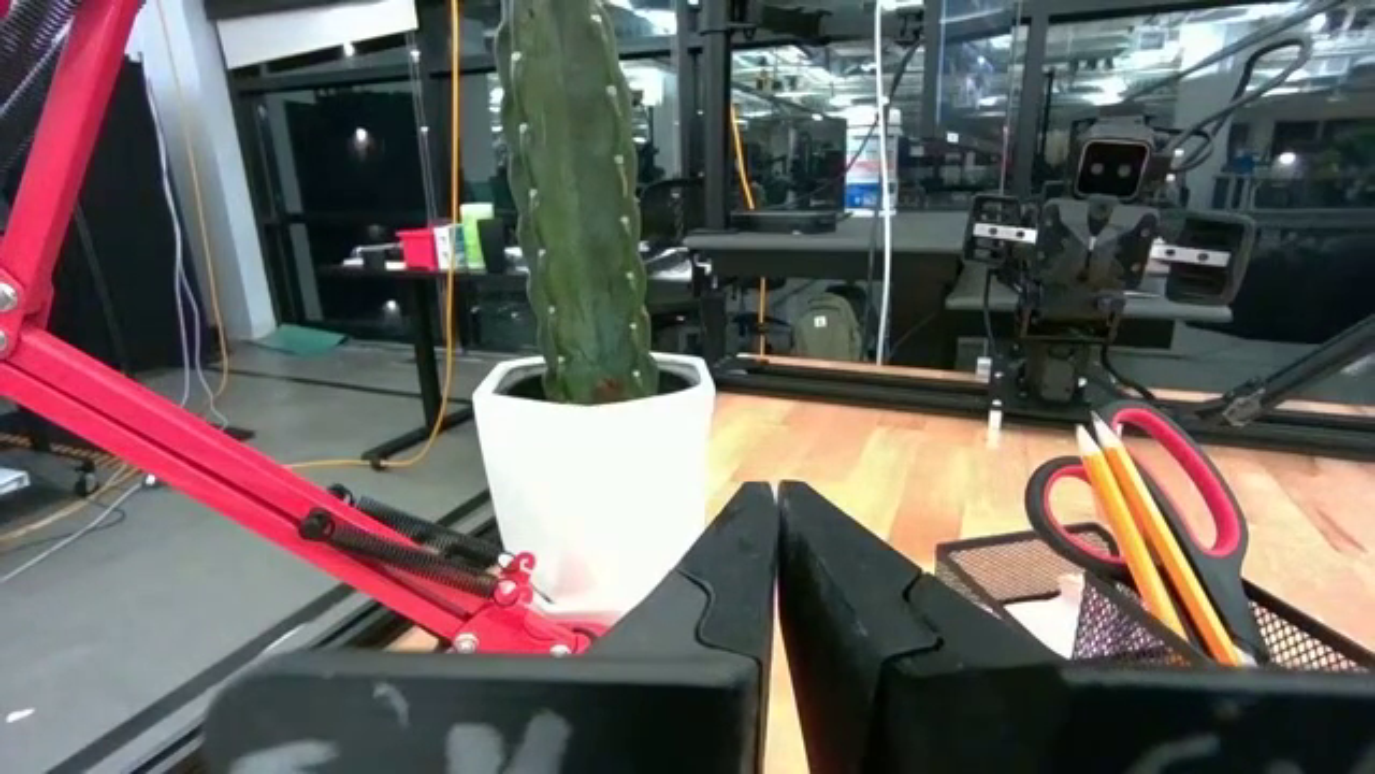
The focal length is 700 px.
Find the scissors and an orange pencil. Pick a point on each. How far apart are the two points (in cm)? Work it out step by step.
Scissors: at (1214, 560), depth ≈ 25.6 cm
Orange pencil: at (1133, 549), depth ≈ 24.7 cm
Gap across the image ≈ 3.7 cm
Depth gap = 25.6 - 24.7 = 0.9 cm
Total distance = √(gap across the image² + depth gap²) = √(3.7² + 0.9²) = 3.8 cm
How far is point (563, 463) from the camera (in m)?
0.358
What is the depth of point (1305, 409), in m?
0.664
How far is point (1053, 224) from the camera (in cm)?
51.3
